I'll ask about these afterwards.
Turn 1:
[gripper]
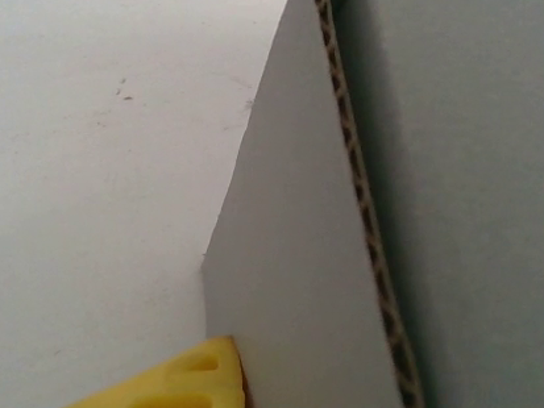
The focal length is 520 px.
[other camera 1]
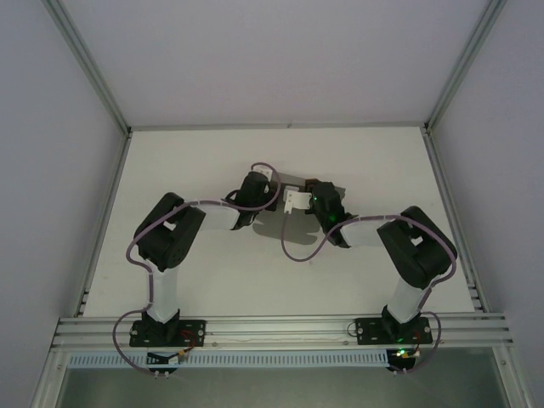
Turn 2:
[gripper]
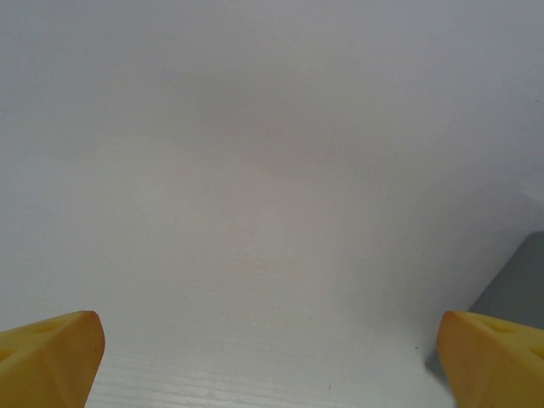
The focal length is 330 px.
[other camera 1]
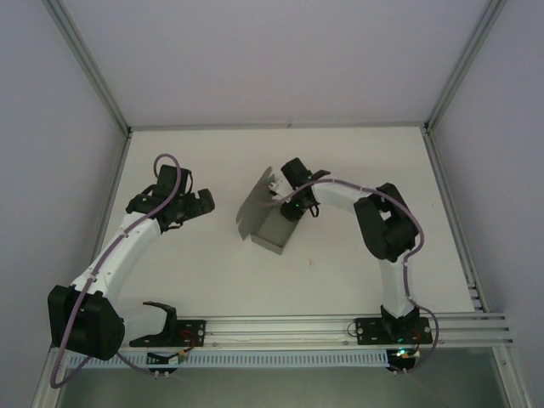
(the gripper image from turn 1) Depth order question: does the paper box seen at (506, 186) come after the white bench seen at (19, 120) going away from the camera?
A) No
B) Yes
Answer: A
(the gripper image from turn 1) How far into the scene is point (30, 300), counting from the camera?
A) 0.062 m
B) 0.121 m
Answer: B
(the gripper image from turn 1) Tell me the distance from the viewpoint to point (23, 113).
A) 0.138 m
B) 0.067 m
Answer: A
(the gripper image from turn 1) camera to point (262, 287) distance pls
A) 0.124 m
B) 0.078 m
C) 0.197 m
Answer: B
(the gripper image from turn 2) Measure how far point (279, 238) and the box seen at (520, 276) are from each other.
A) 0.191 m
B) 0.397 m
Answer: A
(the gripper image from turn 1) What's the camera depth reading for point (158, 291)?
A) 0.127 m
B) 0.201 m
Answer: A
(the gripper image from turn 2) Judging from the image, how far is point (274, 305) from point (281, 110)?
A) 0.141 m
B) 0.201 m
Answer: A
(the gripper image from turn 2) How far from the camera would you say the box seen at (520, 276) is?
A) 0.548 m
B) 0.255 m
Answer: B
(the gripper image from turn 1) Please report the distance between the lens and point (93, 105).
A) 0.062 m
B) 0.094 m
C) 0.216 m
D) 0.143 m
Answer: D
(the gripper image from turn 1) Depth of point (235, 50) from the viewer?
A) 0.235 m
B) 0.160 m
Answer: B
